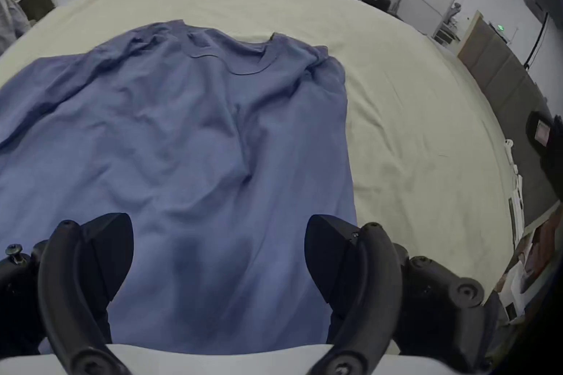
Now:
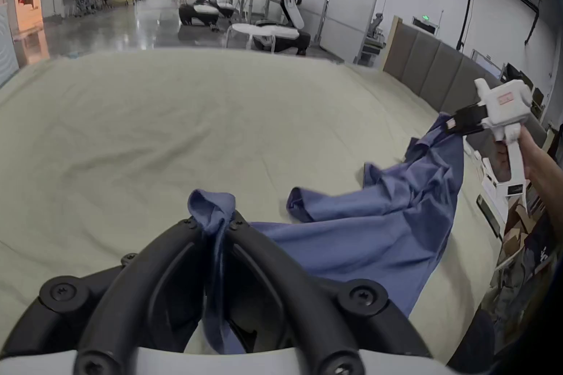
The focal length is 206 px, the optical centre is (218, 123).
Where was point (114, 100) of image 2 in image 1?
[245, 0]
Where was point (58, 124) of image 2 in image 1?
[190, 9]
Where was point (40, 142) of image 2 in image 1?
[172, 20]
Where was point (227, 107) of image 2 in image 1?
[350, 32]
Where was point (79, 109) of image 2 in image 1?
[210, 1]
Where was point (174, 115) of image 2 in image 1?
[310, 25]
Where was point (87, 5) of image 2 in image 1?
out of view
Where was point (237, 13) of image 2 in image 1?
out of view
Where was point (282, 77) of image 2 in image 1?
[384, 26]
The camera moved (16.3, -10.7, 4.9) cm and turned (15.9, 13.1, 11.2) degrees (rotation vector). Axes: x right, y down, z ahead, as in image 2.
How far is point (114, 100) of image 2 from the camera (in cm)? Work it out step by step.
Match in image 1: (245, 0)
Lens distortion: too large to triangulate
Estimated depth ≈ 45.8 cm
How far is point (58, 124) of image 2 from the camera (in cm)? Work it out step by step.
Match in image 1: (190, 9)
Lens distortion: too large to triangulate
Estimated depth ≈ 36.4 cm
